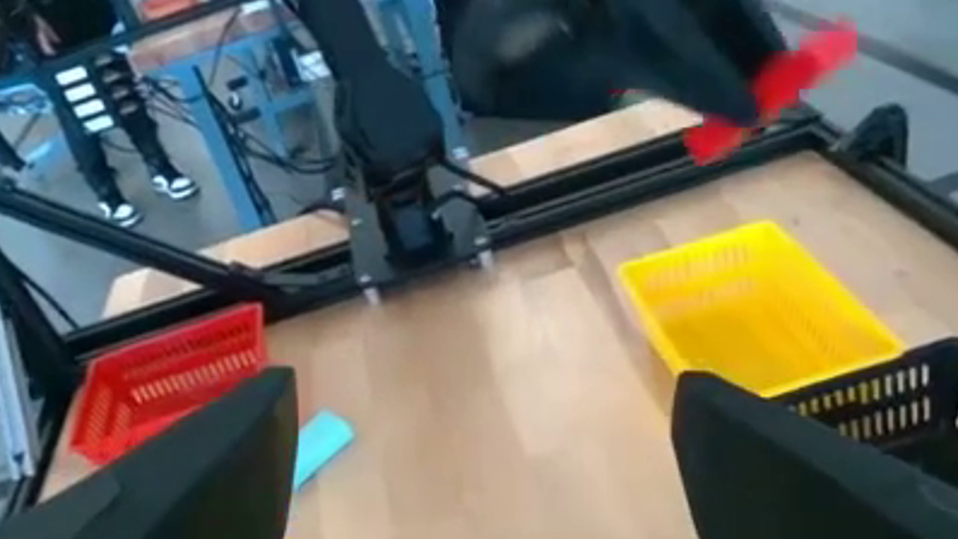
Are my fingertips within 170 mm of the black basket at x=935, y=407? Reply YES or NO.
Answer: NO
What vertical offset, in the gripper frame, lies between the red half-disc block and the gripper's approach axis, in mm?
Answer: up: 23 mm
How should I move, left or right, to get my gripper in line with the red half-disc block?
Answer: right
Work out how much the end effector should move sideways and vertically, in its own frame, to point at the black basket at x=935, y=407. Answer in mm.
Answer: right: 280 mm and down: 158 mm
